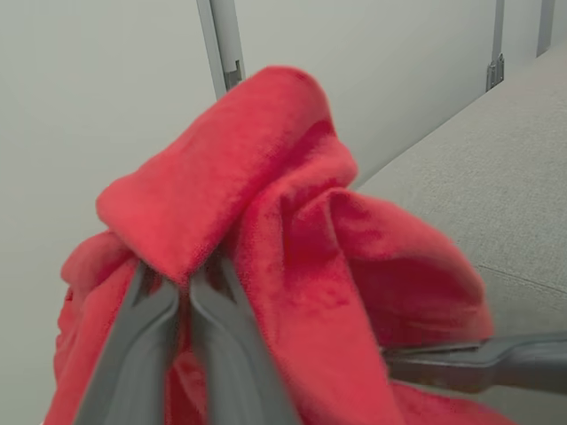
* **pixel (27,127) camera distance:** 489 millimetres.
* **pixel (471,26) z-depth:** 1356 millimetres.
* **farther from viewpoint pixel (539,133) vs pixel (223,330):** Pixel (539,133).
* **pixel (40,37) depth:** 477 millimetres.
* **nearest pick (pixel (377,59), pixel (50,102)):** Pixel (50,102).
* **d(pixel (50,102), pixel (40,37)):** 78 millimetres.
